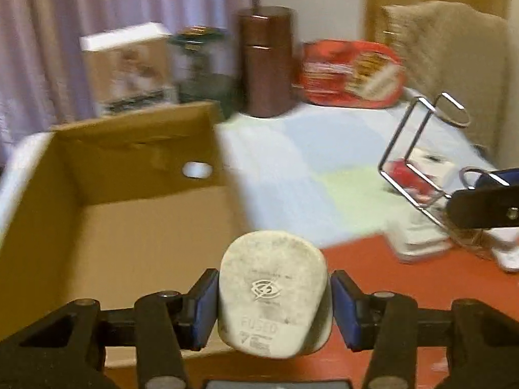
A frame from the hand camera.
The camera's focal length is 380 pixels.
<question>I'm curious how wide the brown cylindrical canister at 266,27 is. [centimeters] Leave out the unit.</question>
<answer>9.7</answer>
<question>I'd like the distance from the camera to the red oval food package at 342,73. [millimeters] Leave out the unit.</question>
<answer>707</answer>
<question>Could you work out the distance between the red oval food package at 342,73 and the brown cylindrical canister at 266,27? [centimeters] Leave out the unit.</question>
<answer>18.0</answer>
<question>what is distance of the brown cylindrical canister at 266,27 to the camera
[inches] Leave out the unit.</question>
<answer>24.3</answer>
